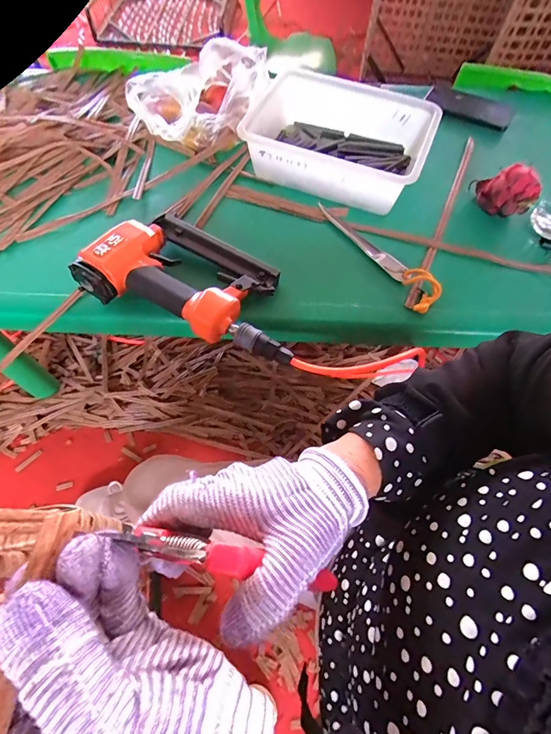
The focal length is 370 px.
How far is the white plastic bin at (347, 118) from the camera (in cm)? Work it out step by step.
Endpoints: (244, 116), (423, 168)
Actual size: about 29.4 cm
Size in the image = sqrt((423 - 244)^2 + (168 - 116)^2) = 186 px
Distance from the camera = focal length * actual size / size in the image = 370 * 29.4 / 186 = 58.5 cm
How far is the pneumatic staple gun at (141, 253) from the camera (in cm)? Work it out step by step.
Endpoints: (69, 267), (278, 280)
Actual size: about 26.3 cm
Size in the image = sqrt((278 - 69)^2 + (280 - 267)^2) = 209 px
Distance from the camera = focal length * actual size / size in the image = 370 * 26.3 / 209 = 46.6 cm
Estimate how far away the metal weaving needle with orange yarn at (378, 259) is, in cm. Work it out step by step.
Endpoints: (320, 203), (423, 314)
Actual size: about 21.4 cm
Size in the image = sqrt((423 - 320)^2 + (314 - 203)^2) = 151 px
Distance from the camera = focal length * actual size / size in the image = 370 * 21.4 / 151 = 52.4 cm
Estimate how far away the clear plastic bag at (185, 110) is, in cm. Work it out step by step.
Endpoints: (131, 127), (265, 64)
Actual size: about 24.7 cm
Size in the image = sqrt((265 - 131)^2 + (127 - 64)^2) = 148 px
Distance from the camera = focal length * actual size / size in the image = 370 * 24.7 / 148 = 61.8 cm
